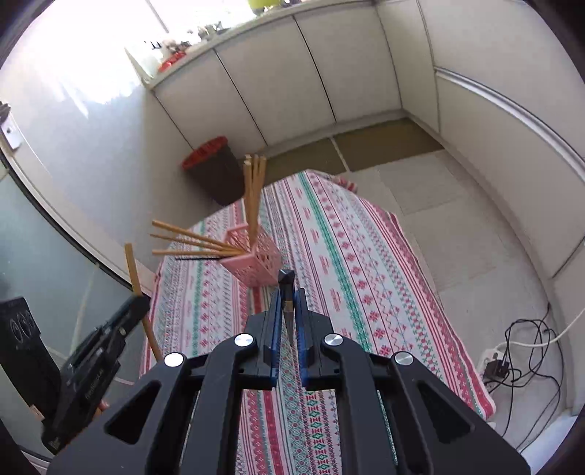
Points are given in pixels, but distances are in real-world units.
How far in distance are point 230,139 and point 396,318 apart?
1174 mm

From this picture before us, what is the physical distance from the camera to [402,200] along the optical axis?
0.731 meters

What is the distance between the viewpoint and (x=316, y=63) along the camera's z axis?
819mm

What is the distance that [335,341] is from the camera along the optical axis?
0.074m

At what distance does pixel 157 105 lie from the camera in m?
0.868

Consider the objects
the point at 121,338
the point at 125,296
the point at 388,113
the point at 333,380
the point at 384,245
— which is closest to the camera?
the point at 333,380

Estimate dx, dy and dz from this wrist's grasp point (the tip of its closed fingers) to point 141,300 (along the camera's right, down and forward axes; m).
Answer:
(-0.129, 0.015, 0.031)

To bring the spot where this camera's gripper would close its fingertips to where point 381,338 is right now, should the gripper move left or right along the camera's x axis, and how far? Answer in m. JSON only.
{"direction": "right", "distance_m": 0.130}

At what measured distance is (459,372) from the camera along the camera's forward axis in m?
0.199

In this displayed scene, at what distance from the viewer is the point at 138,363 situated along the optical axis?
17.20 inches

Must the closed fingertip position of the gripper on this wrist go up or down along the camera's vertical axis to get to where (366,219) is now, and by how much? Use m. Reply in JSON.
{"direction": "up", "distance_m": 0.079}

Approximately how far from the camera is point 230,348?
7.2 cm

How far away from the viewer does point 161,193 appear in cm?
84.3

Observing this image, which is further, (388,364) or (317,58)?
(317,58)

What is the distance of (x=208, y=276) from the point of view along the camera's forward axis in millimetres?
490

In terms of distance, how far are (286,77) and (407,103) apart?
2.077 feet

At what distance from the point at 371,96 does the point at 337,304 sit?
3.652 ft

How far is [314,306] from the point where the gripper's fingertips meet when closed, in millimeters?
239

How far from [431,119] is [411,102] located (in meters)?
0.180

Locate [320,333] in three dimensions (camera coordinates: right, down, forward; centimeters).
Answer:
(1.2, 3.6, 8.2)

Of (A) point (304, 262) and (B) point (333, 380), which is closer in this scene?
(B) point (333, 380)

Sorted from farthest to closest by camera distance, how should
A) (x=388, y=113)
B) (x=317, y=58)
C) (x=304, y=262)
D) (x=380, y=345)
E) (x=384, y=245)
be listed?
(x=388, y=113) → (x=317, y=58) → (x=304, y=262) → (x=384, y=245) → (x=380, y=345)

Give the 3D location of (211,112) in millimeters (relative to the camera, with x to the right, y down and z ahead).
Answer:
(-405, -671, 987)

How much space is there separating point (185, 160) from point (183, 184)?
13.6 centimetres

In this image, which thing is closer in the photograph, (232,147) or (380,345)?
(380,345)

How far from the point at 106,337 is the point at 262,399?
25.9cm

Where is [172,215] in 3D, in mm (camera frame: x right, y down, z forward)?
(-509, -113, 887)
